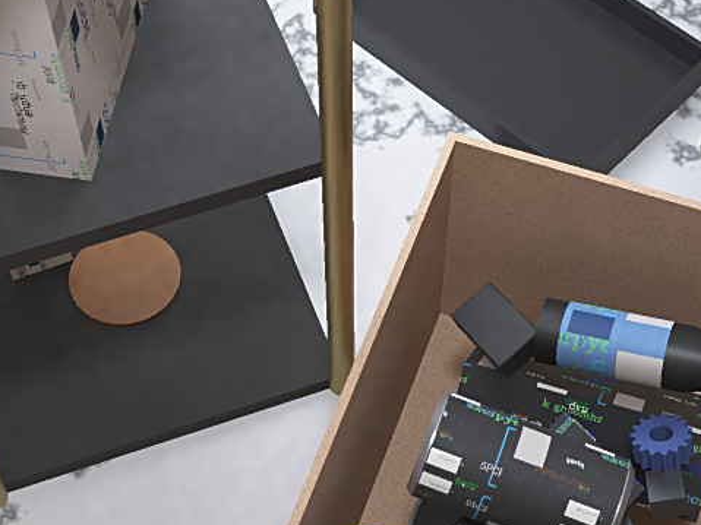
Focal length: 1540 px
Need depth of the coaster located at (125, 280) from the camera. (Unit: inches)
46.1
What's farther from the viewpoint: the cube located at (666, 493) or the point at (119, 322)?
point at (119, 322)
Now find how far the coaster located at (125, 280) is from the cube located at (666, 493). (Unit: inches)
17.6
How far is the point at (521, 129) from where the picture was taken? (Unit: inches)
49.9
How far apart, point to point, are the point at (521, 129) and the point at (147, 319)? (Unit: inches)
13.7
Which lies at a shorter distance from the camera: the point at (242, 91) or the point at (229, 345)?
point at (242, 91)
